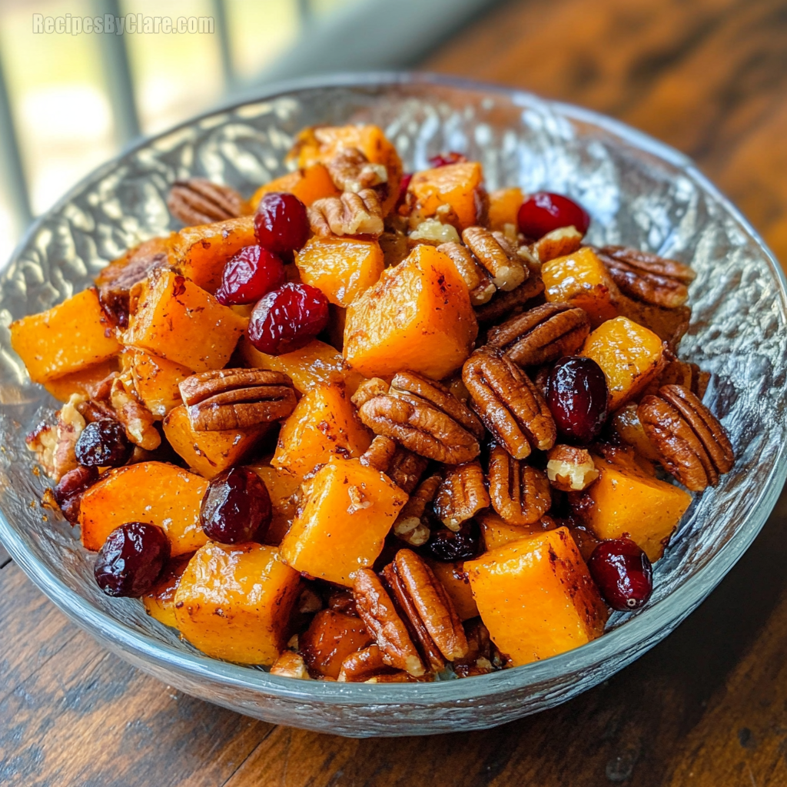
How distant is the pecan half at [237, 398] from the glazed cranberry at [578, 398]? ~8.2 cm
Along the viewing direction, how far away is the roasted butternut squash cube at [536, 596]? The roasted butternut squash cube at [536, 596] sits about 31.5 cm away.
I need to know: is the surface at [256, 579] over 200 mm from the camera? Yes
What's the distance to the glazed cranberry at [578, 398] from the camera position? About 33.5 cm.
